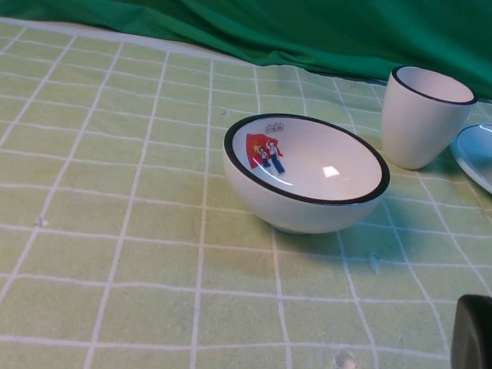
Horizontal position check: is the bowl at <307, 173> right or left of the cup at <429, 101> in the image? left
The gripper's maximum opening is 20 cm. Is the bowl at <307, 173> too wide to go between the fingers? no
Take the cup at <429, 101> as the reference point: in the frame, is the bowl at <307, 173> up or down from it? down
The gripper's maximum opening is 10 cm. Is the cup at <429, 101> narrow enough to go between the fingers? yes
